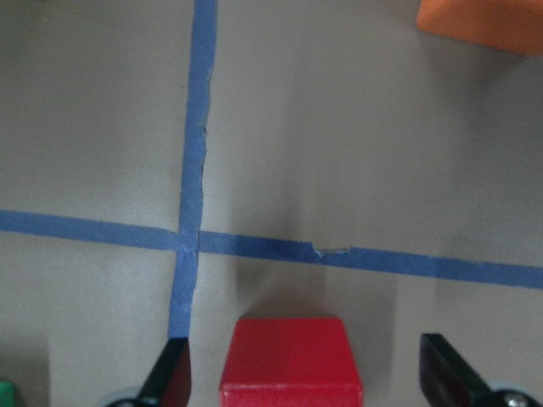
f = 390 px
Relative to where the gripper currently aims, the red block lies 0.5 cm to the left and 0.1 cm down.
